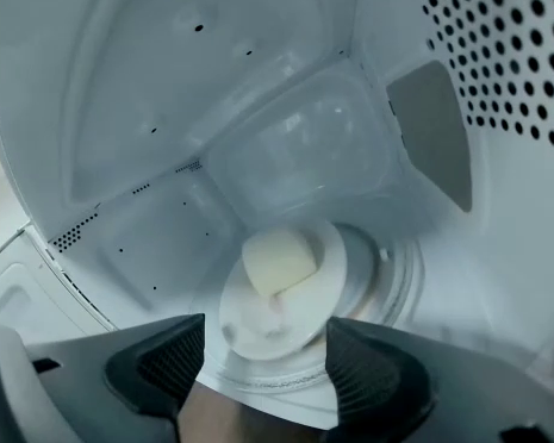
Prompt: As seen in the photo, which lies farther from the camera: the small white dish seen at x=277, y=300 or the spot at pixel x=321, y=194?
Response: the spot at pixel x=321, y=194

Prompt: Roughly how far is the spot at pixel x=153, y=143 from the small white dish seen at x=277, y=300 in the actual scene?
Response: approximately 20.7 cm

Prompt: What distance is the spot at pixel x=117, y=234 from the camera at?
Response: approximately 16.8 cm

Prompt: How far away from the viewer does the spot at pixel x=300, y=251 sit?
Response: approximately 14.7 cm

